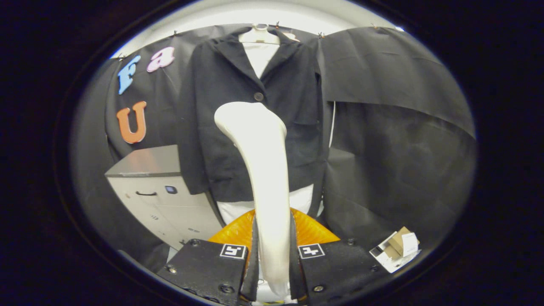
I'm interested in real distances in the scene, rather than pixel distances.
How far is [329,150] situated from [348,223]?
708 mm

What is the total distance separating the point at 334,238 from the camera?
7.5cm

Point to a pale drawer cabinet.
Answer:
(157, 191)

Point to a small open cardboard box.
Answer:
[397, 249]

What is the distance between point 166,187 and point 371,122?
3.244 feet

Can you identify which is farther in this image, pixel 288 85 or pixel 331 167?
pixel 331 167

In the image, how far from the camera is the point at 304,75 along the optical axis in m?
0.339

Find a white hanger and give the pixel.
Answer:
[259, 36]

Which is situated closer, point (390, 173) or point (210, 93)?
point (210, 93)

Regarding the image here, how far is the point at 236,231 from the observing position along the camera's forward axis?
0.089 m

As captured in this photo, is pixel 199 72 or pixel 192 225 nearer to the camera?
pixel 199 72

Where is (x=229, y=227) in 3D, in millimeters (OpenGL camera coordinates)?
(-39, -70, -95)

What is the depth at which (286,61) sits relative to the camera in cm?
30.6

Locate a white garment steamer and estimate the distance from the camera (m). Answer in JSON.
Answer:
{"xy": [263, 170], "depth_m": 0.123}

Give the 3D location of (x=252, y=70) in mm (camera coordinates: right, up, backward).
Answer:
(-61, 255, -292)

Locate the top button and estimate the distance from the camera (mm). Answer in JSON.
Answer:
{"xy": [258, 96], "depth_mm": 320}

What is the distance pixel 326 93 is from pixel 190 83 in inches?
33.43

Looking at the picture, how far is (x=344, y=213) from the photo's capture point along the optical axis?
2.925 feet

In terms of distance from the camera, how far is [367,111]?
1.989 feet

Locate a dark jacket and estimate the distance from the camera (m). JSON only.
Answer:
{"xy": [293, 111], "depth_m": 0.363}

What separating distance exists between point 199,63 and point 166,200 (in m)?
0.518

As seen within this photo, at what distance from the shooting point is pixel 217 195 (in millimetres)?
344

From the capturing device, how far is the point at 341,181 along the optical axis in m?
0.919
